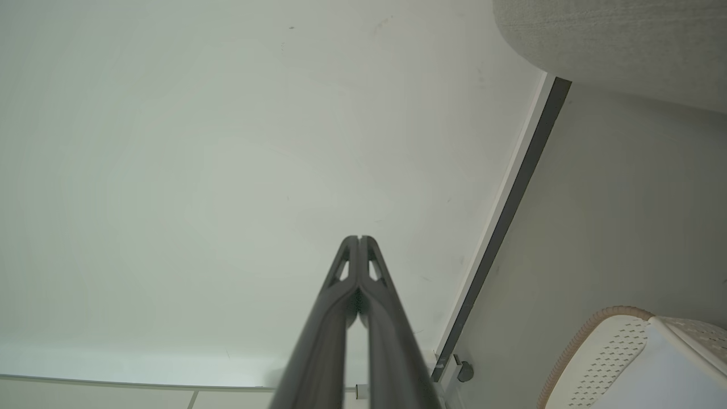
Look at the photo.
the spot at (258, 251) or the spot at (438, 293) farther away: The spot at (438, 293).
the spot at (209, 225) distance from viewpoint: 71 cm.
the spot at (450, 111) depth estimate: 59 cm.
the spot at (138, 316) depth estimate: 88 cm.
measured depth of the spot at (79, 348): 96 cm.
